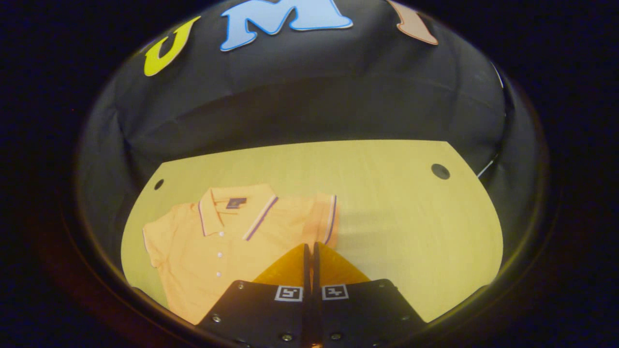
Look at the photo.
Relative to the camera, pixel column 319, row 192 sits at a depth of 292 millimetres.
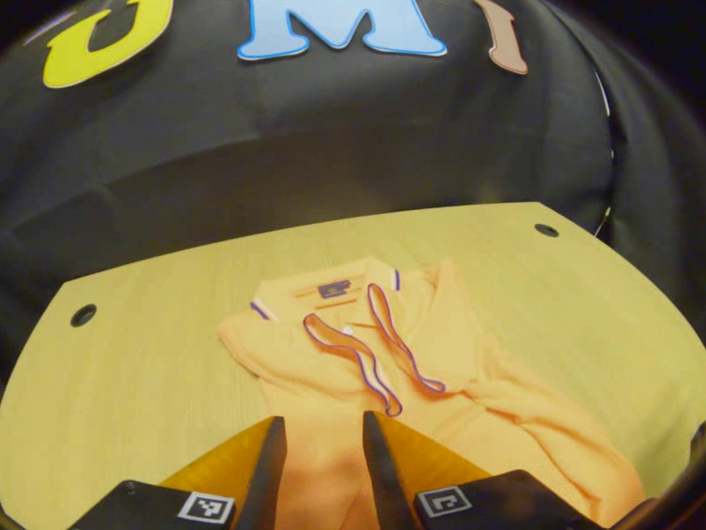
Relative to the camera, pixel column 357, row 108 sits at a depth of 485 millimetres.
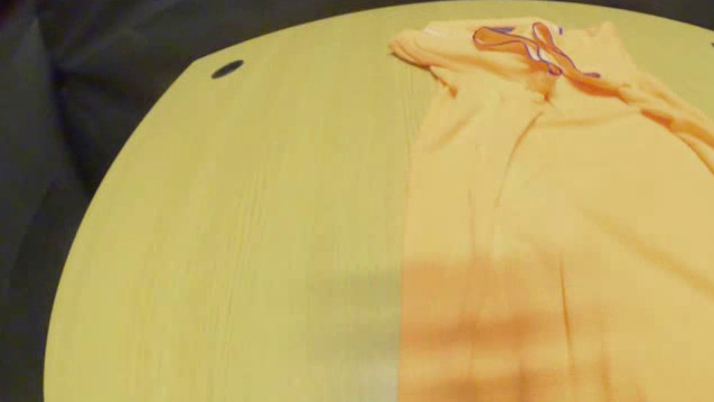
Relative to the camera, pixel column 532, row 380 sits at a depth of 134 millimetres.
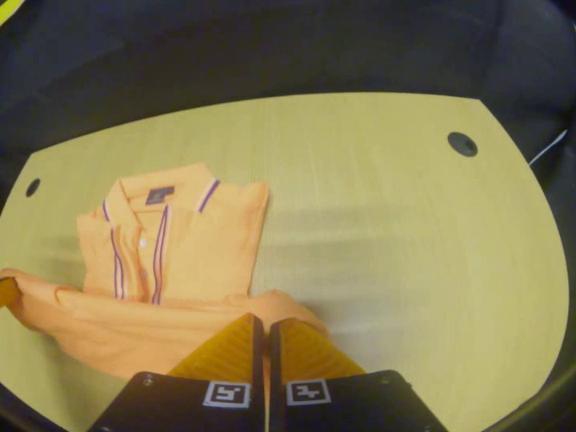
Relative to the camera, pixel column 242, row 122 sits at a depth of 403 millimetres.
